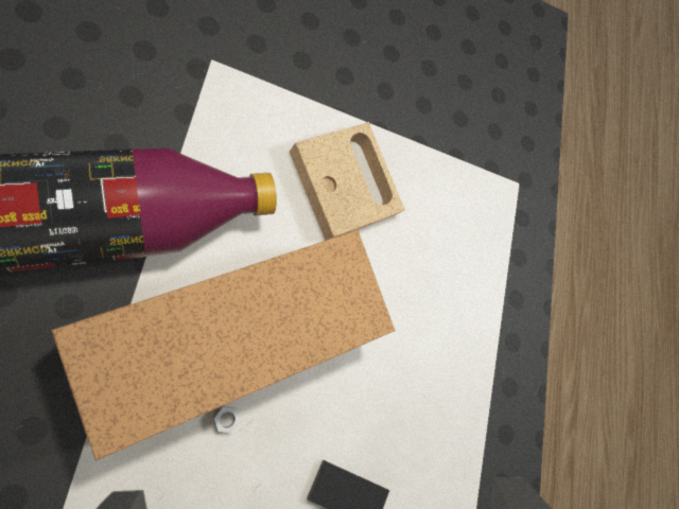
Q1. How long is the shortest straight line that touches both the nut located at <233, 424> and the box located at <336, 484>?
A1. 70 mm.

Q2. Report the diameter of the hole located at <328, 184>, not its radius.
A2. 14 mm.

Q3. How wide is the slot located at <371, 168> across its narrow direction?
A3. 19 mm.

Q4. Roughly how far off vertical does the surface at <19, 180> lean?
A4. 76°.

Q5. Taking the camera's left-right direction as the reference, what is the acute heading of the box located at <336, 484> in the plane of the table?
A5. 26°.

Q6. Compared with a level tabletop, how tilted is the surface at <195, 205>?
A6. 34°.

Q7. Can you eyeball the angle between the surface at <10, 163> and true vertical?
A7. 52°.

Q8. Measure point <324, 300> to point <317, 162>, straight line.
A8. 122 mm.

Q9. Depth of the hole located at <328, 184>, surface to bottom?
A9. 5 mm.

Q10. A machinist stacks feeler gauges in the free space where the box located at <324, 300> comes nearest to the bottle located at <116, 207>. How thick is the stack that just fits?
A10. 25 mm.

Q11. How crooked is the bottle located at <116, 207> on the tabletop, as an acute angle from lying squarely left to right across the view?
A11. 11°.

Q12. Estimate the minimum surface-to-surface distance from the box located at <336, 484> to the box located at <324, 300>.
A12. 75 mm.

